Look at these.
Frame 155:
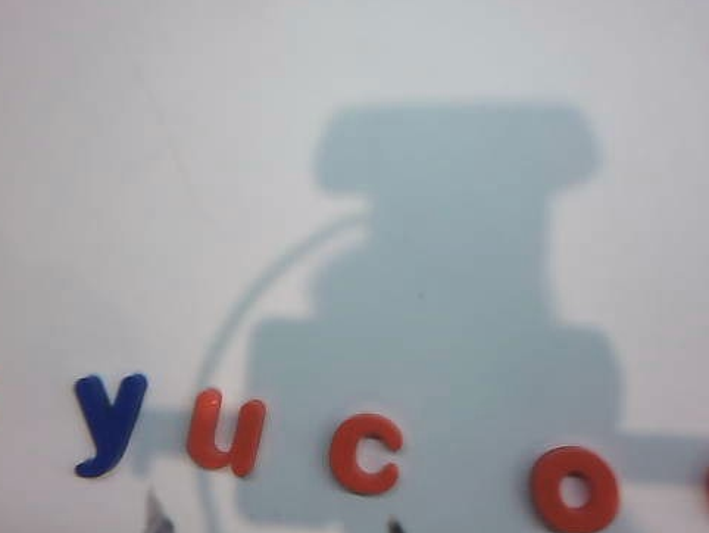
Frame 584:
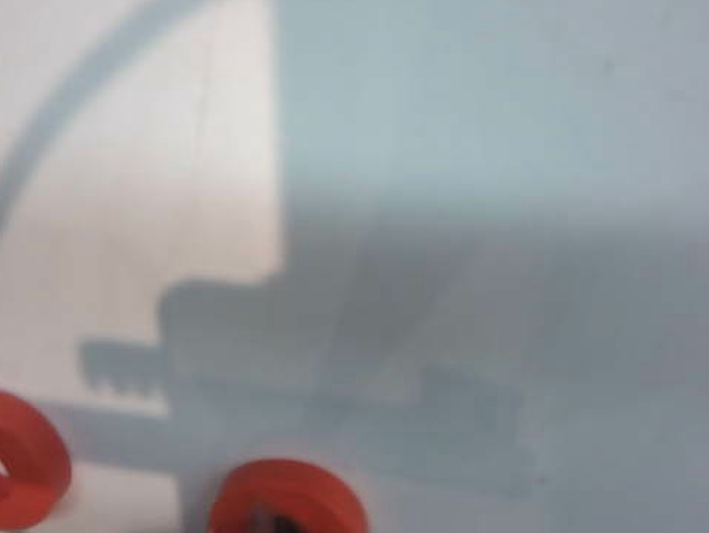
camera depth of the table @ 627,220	7.6 centimetres
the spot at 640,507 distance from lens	9.1 centimetres
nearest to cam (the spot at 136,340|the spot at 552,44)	The spot at 552,44
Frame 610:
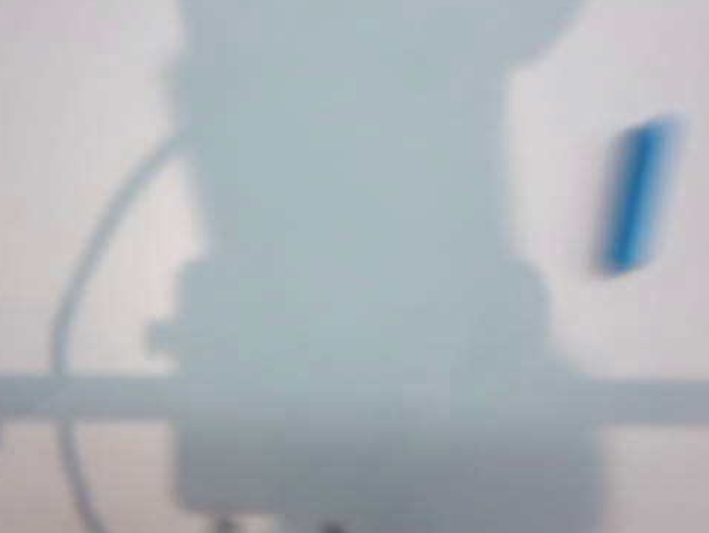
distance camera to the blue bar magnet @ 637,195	15.1 centimetres
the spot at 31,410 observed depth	16.1 centimetres
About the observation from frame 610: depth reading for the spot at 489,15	14.6 centimetres
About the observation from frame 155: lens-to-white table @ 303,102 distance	22.4 centimetres
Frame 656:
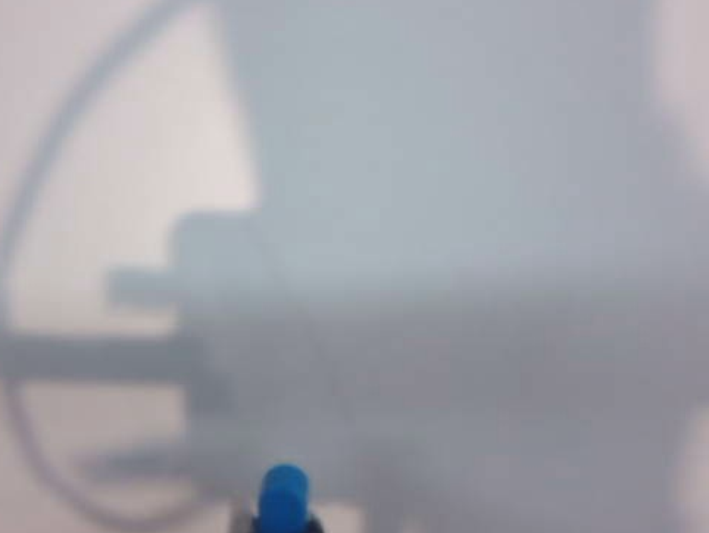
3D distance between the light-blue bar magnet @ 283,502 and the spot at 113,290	5.8 centimetres
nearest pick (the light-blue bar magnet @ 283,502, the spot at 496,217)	The light-blue bar magnet @ 283,502
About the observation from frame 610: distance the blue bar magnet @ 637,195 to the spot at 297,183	7.6 centimetres
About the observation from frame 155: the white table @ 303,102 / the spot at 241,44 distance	3.0 centimetres
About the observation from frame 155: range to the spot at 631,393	20.5 centimetres
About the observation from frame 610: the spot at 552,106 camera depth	15.0 centimetres
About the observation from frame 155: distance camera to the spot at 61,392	22.3 centimetres
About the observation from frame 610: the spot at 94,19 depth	14.5 centimetres
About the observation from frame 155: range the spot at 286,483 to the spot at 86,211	11.4 centimetres
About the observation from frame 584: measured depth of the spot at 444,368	8.7 centimetres
